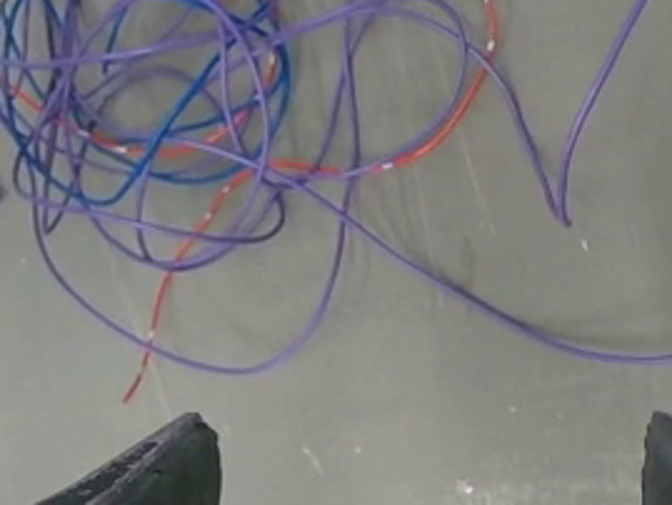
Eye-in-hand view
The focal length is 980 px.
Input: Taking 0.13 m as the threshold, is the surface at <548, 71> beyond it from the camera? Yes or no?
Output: Yes.
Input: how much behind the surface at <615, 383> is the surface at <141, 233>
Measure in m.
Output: 0.109
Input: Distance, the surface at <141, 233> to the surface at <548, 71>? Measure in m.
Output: 0.168
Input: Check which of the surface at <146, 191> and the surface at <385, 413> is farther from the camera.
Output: surface at <146, 191>
